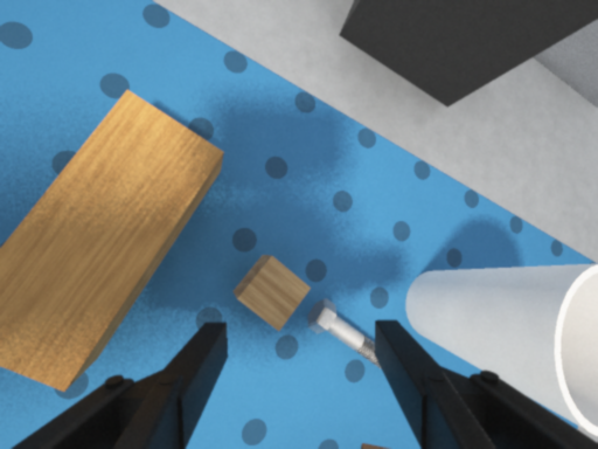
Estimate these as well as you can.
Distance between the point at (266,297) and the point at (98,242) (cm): 8.4
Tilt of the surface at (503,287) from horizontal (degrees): 84
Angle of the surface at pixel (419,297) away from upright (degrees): 6
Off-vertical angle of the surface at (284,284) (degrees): 90
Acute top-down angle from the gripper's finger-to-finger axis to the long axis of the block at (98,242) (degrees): 59
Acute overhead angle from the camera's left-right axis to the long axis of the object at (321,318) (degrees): 36
